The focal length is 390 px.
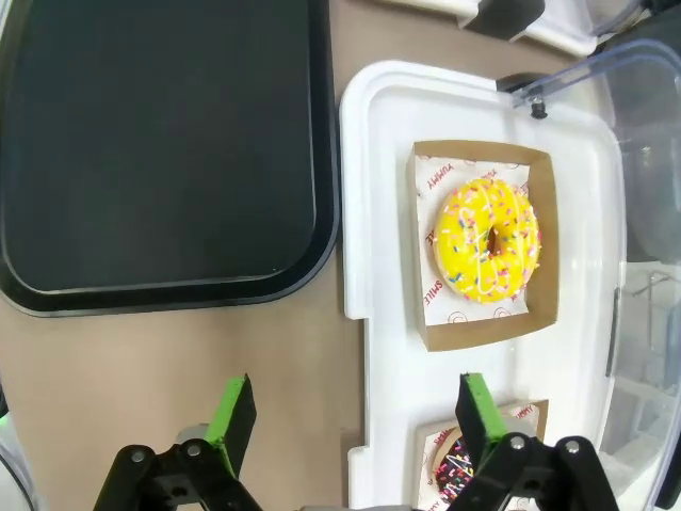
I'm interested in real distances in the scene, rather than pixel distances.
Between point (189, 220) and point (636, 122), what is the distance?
465mm

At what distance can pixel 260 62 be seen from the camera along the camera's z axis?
248 mm

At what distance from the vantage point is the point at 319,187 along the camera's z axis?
26.1 centimetres

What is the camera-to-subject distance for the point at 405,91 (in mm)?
260

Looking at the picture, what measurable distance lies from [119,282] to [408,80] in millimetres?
245

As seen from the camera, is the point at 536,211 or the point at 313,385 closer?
the point at 313,385

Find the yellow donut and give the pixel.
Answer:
(489, 240)

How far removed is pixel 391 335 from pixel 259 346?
0.311ft

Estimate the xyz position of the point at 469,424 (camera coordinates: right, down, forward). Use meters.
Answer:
(0.042, 0.054, 0.112)

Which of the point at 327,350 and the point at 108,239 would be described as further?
the point at 327,350

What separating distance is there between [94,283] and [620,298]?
1.547 feet

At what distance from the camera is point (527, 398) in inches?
12.49

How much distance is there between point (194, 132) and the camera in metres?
0.240

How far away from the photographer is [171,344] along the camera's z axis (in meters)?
0.239

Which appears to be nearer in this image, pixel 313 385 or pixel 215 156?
pixel 215 156

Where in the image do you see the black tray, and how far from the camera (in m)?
(159, 139), 0.234 m

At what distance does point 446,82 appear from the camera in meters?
0.262

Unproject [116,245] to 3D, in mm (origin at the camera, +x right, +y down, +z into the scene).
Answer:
(-151, -7, 229)

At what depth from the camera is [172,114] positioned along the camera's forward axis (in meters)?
0.235
